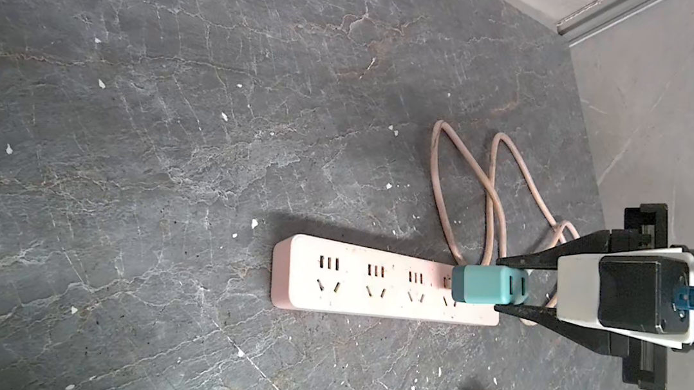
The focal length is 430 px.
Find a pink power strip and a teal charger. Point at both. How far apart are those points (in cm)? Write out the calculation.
Pink power strip: pixel (329, 277), depth ≈ 28.3 cm
Teal charger: pixel (483, 285), depth ≈ 32.0 cm
Gap across the image ≈ 11.4 cm
Depth gap = 32.0 - 28.3 = 3.7 cm
Total distance = sqrt(gap across the image^2 + depth gap^2) = sqrt(11.4^2 + 3.7^2) = 12.0 cm
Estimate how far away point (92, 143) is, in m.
0.233
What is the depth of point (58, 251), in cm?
21.5
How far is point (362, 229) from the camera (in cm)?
34.7
